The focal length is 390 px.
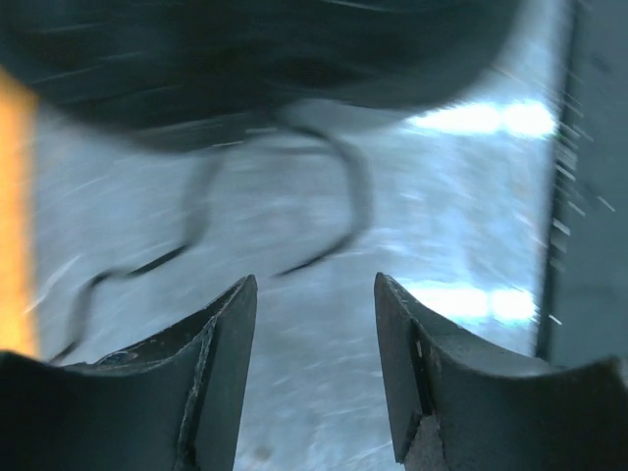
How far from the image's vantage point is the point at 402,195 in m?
0.226

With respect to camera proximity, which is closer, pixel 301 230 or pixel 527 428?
pixel 527 428

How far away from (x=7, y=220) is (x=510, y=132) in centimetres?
31.5

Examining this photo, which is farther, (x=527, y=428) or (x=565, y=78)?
(x=565, y=78)

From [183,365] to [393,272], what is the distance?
0.173 m

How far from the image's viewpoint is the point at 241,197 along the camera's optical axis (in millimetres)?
234

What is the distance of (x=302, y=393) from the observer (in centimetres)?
23.9

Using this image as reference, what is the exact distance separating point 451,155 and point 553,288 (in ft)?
0.319

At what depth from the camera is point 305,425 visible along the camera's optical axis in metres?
0.240

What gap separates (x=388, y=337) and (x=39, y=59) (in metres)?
0.199

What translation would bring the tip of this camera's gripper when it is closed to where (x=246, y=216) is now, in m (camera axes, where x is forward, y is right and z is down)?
(0.085, -0.043, -0.031)

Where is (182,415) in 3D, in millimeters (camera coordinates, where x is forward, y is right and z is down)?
(70, -25, 33)

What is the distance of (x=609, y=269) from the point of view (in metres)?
0.216

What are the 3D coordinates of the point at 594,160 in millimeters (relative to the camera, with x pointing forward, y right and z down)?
(214, 155, -43)

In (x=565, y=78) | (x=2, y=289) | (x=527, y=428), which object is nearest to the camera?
(x=527, y=428)

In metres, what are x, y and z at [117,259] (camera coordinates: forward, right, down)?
(0.243, -0.129, 0.014)

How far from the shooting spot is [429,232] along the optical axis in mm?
226

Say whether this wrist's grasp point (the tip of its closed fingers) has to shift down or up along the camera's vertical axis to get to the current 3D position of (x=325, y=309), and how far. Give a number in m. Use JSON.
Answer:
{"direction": "down", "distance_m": 0.026}

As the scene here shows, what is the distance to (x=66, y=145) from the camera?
0.793 ft

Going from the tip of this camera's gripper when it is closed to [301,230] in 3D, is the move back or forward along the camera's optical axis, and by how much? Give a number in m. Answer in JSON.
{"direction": "forward", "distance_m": 0.083}

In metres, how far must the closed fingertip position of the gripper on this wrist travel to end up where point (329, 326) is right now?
0.093

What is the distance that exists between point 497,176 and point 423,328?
159mm

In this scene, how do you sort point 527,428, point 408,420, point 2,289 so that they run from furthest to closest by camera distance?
point 2,289, point 408,420, point 527,428

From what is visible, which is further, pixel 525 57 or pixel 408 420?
pixel 525 57

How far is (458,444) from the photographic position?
0.204 ft

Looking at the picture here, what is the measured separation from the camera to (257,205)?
0.234m

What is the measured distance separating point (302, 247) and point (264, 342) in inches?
2.53
